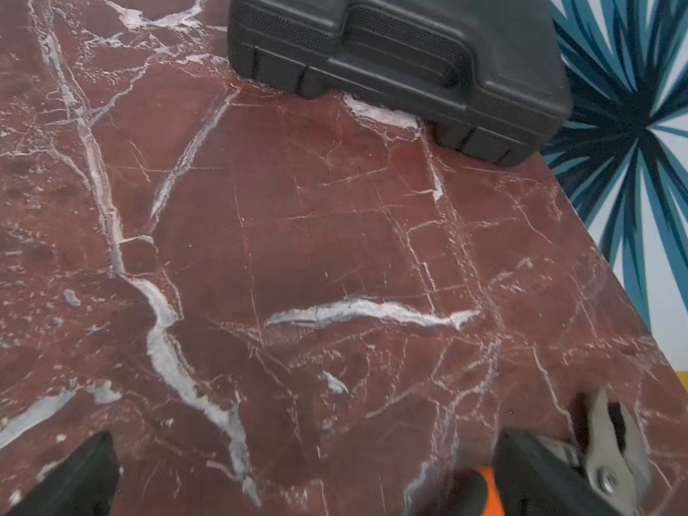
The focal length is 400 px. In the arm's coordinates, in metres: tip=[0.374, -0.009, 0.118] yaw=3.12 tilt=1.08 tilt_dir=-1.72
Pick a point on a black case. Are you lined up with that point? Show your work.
Black case: at (376, 7)
Going straight down, the gripper lands at: (258, 482)
Gap right in the picture ≈ 0.049 m
Gap up in the picture ≈ 0.246 m
Picture right, in the arm's axes = (cos(yaw), sin(yaw)) = (cos(3.12), sin(3.12)) = (-1.000, 0.022)
Picture up, in the arm's axes = (-sin(yaw), cos(yaw)) = (-0.022, -1.000)
Move = gap right × picture right + gap up × picture up = 0.049 × (-1.000, 0.022) + 0.246 × (-0.022, -1.000) = (-0.054, -0.245) m
Goal = tip + move = (0.374, -0.009) + (-0.054, -0.245) = (0.320, -0.254) m
Length of the move = √((-0.054)² + (-0.245)²) = 0.251 m
Lined up (within 0.02 m)? 0.251 ≥ 0.02, so no
